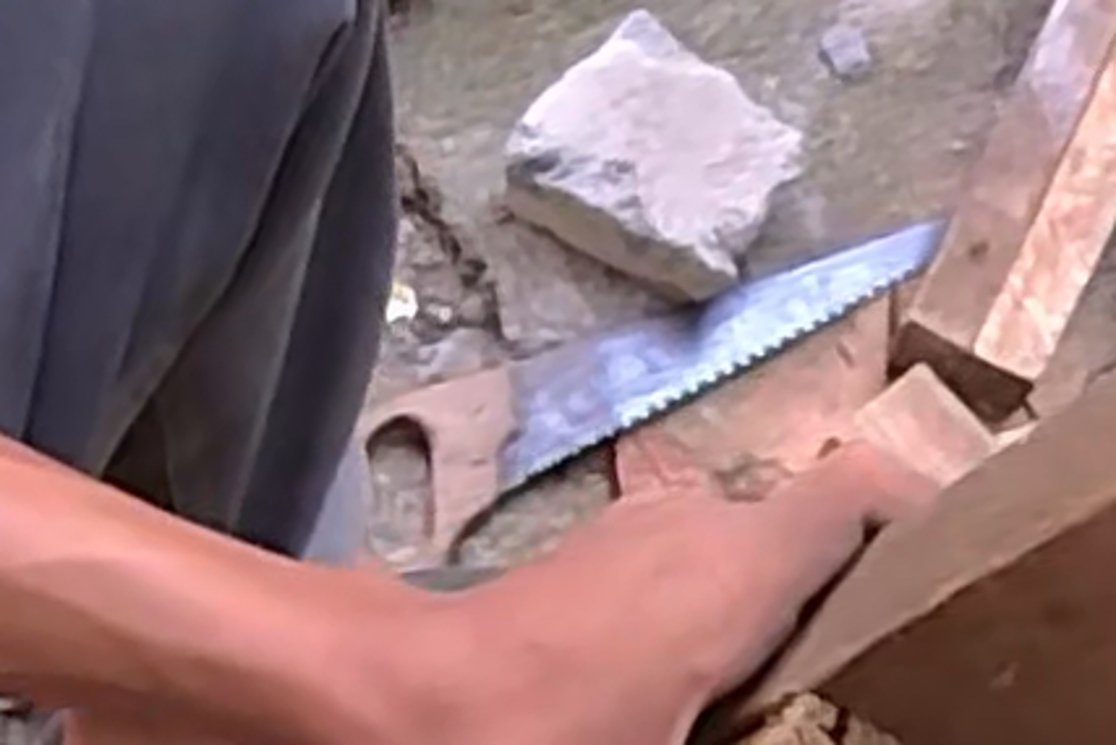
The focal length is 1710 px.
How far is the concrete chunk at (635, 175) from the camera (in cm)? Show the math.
Edges: (536, 97), (752, 254)
Real span ≈ 14.4 cm
Span in pixels = √((752 - 536)² + (254 - 97)²) = 267 px
Depth = focal length · real span / span in pixels = 1710 · 14.4 / 267 = 92.2 cm
